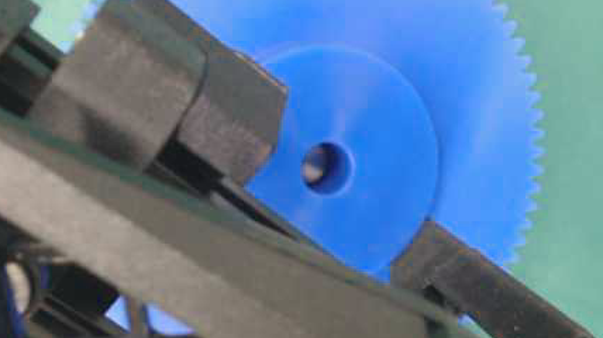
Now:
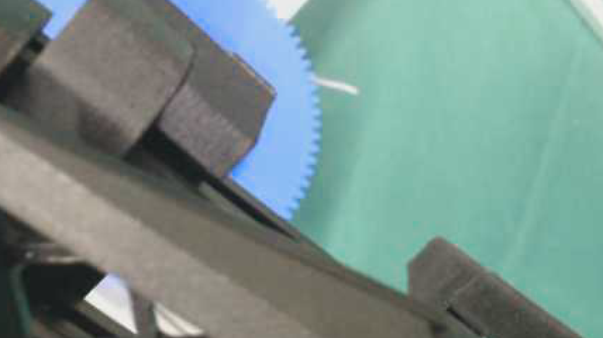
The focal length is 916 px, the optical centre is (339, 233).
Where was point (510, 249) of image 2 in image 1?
out of view
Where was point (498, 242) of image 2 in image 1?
out of view
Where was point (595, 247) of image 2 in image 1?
out of view
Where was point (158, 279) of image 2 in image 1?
moved
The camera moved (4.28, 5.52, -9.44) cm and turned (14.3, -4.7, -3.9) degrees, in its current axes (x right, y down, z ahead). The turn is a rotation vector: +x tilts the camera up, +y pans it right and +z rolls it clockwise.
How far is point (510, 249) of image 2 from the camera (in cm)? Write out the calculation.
Match in image 1: out of view, so can't triangulate
Depth by eye ≈ 35.1 cm
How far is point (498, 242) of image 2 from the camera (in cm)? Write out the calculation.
Match in image 1: out of view, so can't triangulate
Depth by eye ≈ 35.1 cm
